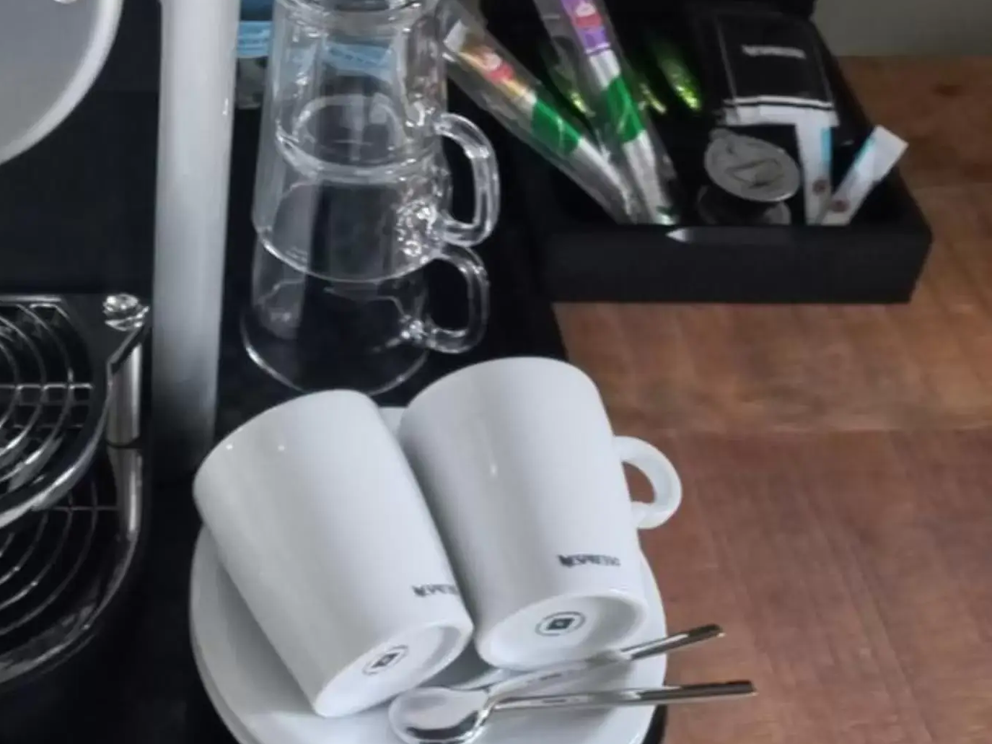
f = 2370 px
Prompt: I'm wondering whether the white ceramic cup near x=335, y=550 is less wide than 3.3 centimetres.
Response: No

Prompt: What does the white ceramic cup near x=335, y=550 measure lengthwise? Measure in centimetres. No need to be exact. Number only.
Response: 10

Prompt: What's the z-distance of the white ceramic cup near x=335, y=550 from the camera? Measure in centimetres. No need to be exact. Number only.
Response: 76

